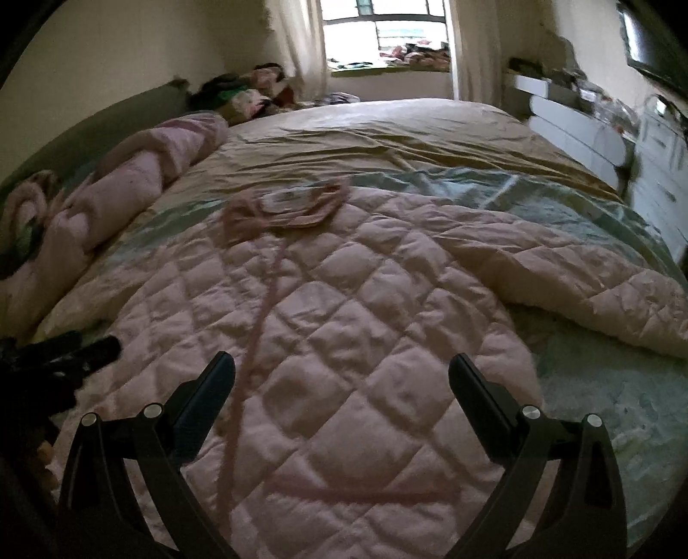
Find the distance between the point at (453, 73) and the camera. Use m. Approximately 1.738 metres.
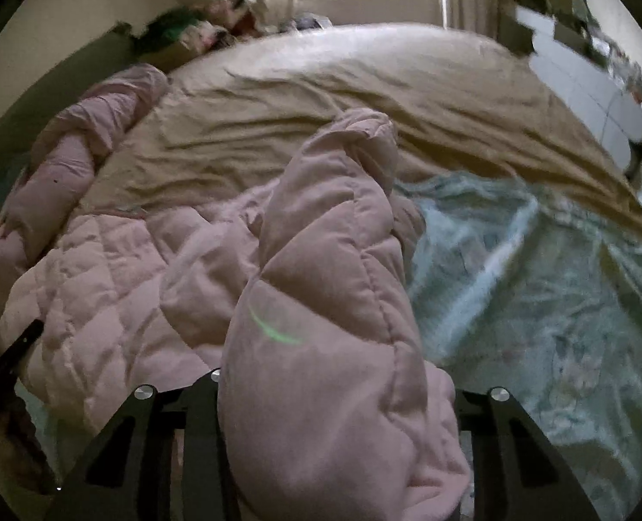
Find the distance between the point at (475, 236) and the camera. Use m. Approximately 0.271 metres.
